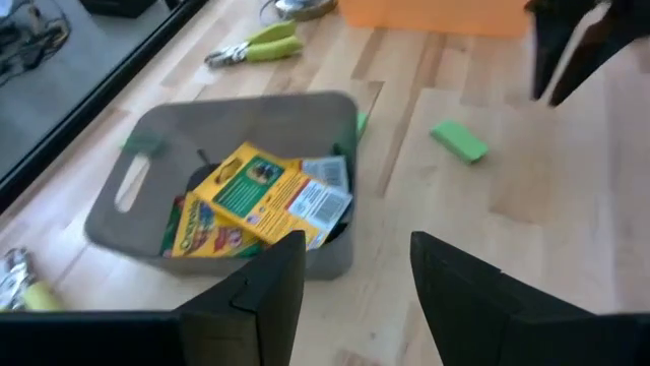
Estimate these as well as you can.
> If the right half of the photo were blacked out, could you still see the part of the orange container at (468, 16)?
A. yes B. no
B
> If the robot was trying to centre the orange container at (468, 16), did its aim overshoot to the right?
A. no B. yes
A
